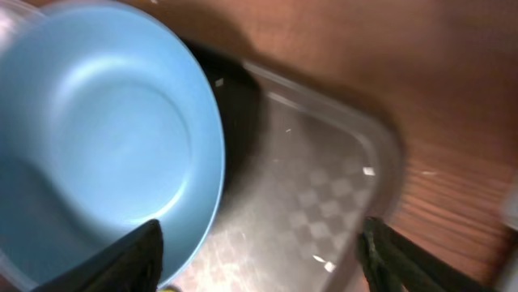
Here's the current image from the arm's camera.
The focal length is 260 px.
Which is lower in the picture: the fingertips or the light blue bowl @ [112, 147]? The fingertips are lower in the picture.
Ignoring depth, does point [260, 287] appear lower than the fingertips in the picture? Yes.
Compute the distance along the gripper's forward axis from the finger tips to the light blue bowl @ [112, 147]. I'd say 131 millimetres.
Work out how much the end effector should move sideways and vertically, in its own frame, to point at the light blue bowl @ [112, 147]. You'd move 125 millimetres left and 24 millimetres down.
